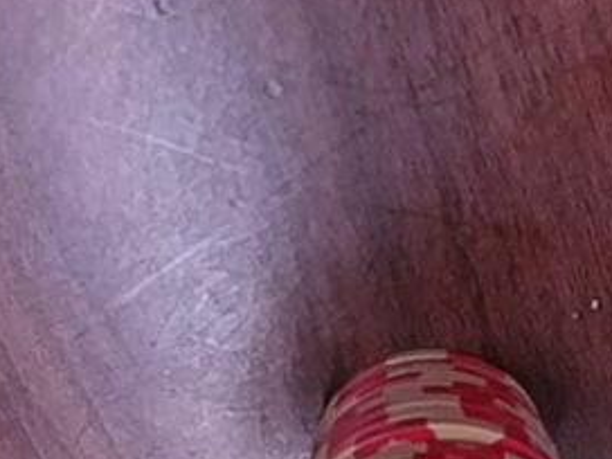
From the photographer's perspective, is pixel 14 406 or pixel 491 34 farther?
pixel 14 406

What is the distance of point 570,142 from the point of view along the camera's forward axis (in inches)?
4.55

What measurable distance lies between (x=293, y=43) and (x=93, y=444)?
83 mm

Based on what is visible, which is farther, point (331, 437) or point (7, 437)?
point (7, 437)

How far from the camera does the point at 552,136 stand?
116 millimetres

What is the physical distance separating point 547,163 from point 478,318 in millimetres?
28

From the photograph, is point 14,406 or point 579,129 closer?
point 579,129

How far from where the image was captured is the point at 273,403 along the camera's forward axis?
13.2 centimetres

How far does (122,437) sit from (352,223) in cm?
6.0

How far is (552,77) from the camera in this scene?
0.114 metres

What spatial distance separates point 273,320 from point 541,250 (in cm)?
4.6

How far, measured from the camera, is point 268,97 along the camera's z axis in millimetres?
121

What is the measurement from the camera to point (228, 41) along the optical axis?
120 millimetres

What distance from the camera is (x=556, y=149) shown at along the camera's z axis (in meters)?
0.116

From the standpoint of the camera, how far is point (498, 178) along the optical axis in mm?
118

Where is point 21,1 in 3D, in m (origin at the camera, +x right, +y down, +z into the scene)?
(-0.051, -0.038, 0.124)

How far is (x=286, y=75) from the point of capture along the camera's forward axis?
0.120 m

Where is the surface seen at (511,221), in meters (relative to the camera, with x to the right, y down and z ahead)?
(0.033, -0.001, 0.120)

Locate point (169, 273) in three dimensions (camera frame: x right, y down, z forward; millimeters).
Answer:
(-23, 8, 130)

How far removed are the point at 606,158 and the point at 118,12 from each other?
0.276ft

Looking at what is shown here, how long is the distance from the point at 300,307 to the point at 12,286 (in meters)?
0.054
